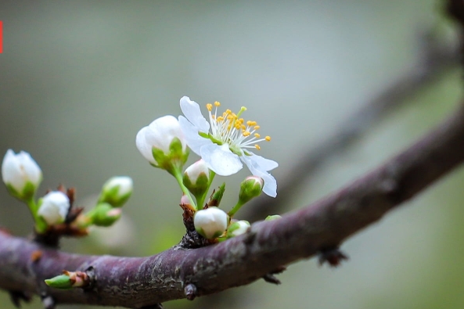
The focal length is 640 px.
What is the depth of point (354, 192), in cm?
7.4
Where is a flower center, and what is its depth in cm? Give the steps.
Position in the image: (233, 130)
Opposite edges: (206, 107), (260, 146)
Size in pixels = √((260 − 206)² + (146 − 107)²) = 67 px
Real size ≈ 1.2 cm
Depth = focal length × real size ÷ size in pixels = 640 × 1.2 ÷ 67 = 11.5 cm
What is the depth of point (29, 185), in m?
0.12
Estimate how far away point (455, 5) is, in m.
0.07
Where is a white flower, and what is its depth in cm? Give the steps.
Position in the image: (226, 141)
Opposite edges: (179, 103), (276, 182)
Size in pixels = √((276 − 179)² + (182 − 103)²) = 125 px
Real size ≈ 2.0 cm
Depth = focal length × real size ÷ size in pixels = 640 × 2.0 ÷ 125 = 10.2 cm
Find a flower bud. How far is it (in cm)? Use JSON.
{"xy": [163, 143], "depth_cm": 10.5}
